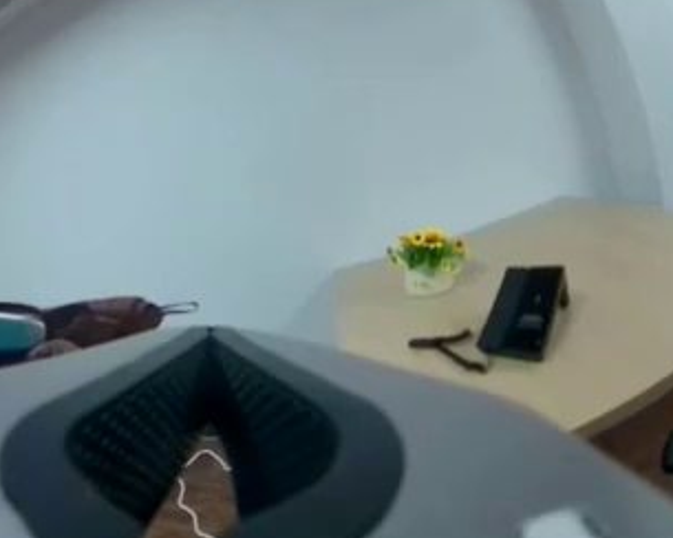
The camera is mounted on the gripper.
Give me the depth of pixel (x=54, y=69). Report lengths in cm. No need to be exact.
About 100 centimetres from the camera.
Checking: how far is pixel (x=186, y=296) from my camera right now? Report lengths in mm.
It's about 1365 millimetres away.
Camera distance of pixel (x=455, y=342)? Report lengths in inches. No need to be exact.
Pixel (x=455, y=342) sits about 27 inches away.
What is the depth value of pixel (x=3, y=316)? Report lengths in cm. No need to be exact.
Pixel (x=3, y=316) sits about 16 centimetres away.
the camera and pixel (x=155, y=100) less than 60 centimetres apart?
no
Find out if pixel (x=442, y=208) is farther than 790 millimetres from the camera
yes
